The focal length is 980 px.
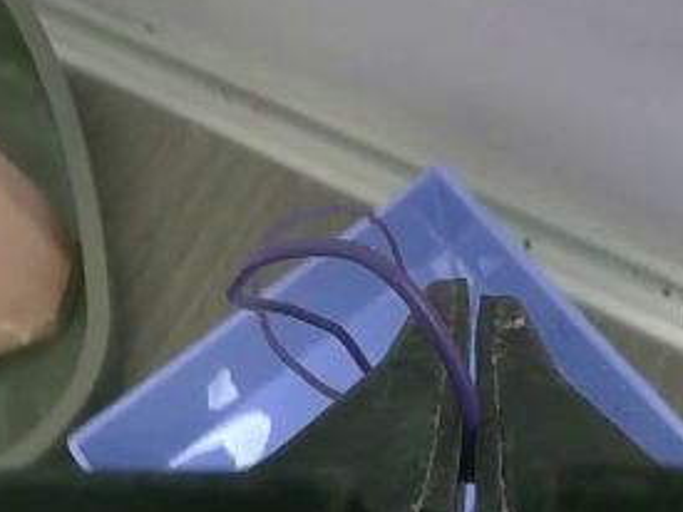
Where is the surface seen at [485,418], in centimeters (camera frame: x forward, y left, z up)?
(9.5, -1.4, -1.6)

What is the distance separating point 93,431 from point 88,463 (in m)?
0.01

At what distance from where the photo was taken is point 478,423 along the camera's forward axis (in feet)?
0.31

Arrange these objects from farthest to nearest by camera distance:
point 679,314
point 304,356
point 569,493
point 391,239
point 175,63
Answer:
point 175,63, point 679,314, point 304,356, point 391,239, point 569,493

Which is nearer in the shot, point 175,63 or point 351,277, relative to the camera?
point 351,277

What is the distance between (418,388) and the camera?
0.339ft

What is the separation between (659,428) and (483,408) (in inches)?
9.86

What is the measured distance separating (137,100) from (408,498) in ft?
1.47

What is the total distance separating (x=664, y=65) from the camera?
0.32 m

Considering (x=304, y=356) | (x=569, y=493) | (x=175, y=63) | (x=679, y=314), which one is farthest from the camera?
(x=175, y=63)

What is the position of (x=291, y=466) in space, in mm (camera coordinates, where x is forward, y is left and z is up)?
(83, 4, -17)

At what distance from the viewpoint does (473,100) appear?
422mm

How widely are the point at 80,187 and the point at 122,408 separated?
0.10 metres

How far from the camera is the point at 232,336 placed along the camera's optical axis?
36.6cm

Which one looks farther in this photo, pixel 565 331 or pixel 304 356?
pixel 304 356

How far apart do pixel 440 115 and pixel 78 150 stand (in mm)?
158

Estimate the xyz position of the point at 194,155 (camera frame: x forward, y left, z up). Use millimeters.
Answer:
(477, 68, 48)

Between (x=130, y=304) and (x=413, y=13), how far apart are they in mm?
181

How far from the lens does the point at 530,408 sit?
0.314ft

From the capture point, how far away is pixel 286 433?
0.41 metres

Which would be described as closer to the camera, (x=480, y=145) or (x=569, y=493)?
(x=569, y=493)

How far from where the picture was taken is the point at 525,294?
36.9cm

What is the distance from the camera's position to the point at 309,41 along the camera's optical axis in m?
0.46
